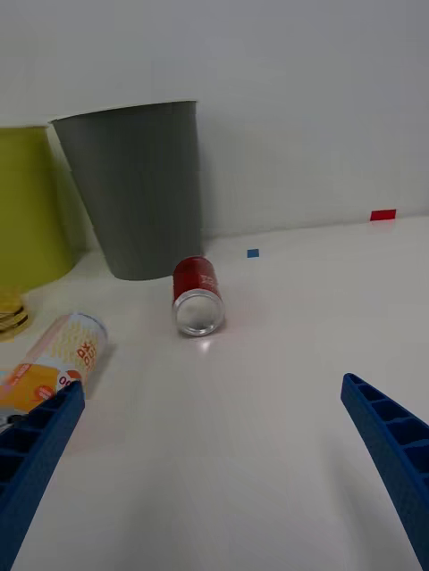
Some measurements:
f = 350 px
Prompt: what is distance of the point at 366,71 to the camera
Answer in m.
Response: Approximately 0.533 m

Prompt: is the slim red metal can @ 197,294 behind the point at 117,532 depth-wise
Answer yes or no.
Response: Yes

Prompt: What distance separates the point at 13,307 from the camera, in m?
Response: Approximately 0.407 m

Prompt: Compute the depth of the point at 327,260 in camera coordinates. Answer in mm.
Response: Approximately 502 mm

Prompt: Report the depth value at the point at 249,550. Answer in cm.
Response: Approximately 17.5 cm

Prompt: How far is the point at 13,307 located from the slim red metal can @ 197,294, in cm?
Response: Approximately 22.9 cm

